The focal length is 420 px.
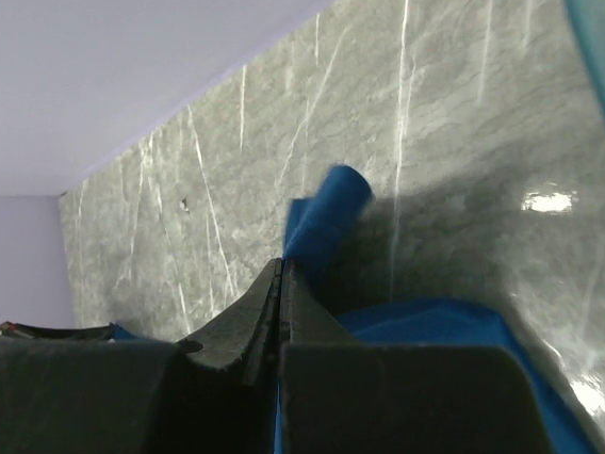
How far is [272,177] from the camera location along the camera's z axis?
307mm

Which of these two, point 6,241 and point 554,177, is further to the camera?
point 6,241

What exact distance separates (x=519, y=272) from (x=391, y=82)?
0.116 meters

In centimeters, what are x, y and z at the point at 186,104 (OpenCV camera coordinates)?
(-10.8, -11.4, 38.6)

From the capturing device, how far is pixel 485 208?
19.6cm

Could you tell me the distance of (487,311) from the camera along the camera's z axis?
0.198 metres

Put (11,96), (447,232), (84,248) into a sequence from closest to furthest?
(447,232) < (11,96) < (84,248)

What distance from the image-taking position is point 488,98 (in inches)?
7.43

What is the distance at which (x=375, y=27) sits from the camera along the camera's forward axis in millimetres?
228

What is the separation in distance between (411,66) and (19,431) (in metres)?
0.223

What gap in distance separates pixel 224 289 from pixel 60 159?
1.071ft

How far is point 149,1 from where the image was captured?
224mm

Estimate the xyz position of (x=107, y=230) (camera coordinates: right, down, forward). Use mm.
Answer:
(-277, 5, 590)

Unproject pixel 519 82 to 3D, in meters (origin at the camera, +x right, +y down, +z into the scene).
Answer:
(0.093, -0.062, 0.178)

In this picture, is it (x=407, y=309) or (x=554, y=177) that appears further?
(x=407, y=309)

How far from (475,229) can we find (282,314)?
0.137 m

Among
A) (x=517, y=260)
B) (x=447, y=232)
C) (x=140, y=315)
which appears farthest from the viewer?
(x=140, y=315)

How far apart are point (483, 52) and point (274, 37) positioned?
0.500 feet

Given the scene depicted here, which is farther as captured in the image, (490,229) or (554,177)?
(490,229)

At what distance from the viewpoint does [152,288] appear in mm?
489

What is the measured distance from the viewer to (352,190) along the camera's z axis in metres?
0.146

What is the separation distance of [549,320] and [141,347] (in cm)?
19.1

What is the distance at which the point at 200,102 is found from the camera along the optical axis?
369 mm
